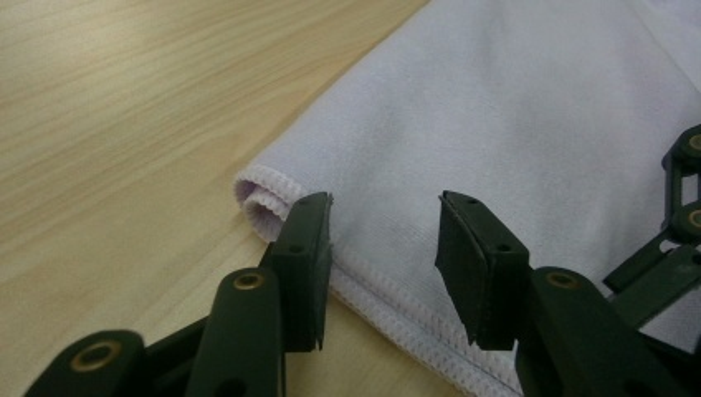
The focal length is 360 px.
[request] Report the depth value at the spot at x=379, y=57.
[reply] About 0.164 m.
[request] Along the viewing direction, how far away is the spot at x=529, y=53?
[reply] About 0.193 m.
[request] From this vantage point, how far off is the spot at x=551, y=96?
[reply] About 0.181 m.
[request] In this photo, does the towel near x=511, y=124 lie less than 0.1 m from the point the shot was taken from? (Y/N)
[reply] N.
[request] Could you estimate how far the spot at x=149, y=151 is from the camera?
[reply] About 0.136 m.
